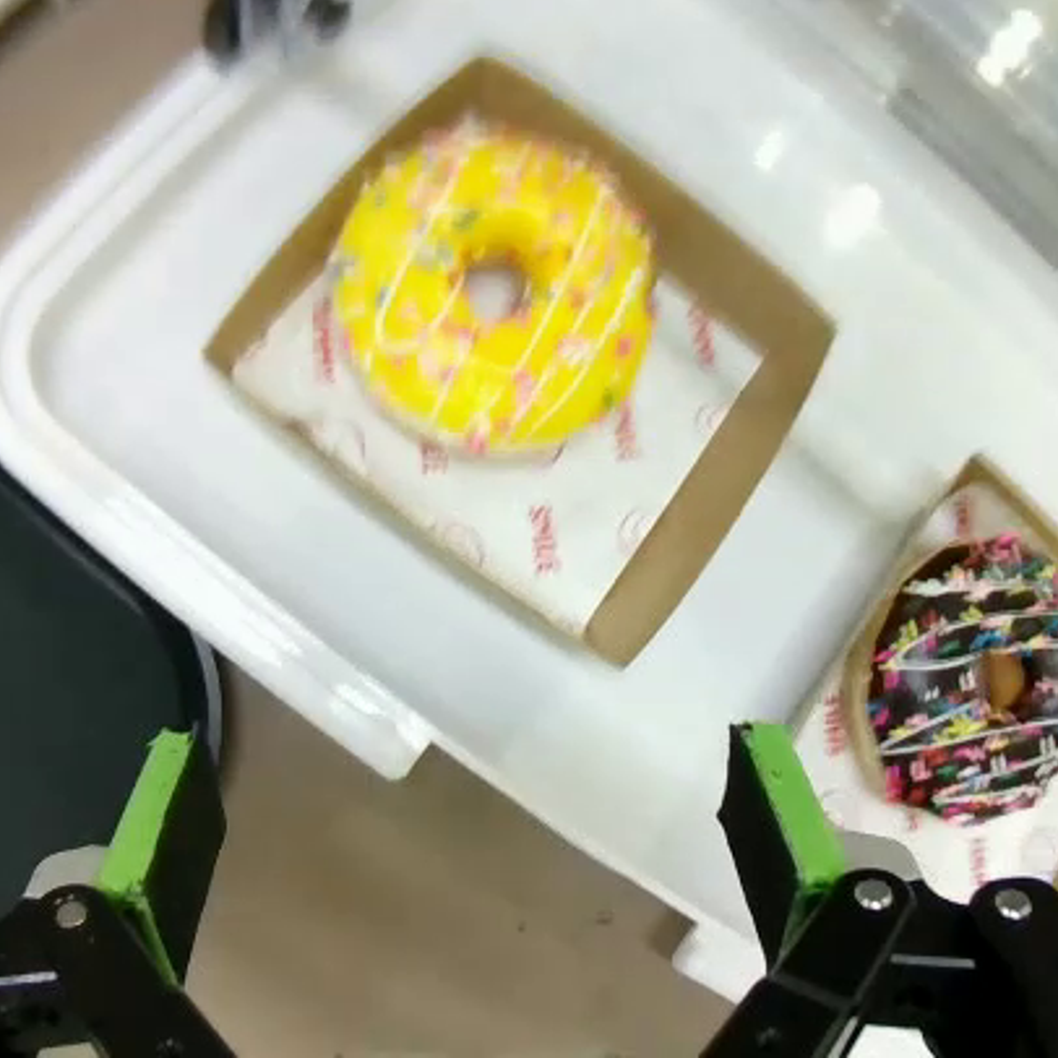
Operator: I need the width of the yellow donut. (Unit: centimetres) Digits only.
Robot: 9.0
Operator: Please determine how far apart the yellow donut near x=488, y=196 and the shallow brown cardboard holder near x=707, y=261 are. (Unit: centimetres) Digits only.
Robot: 7.5
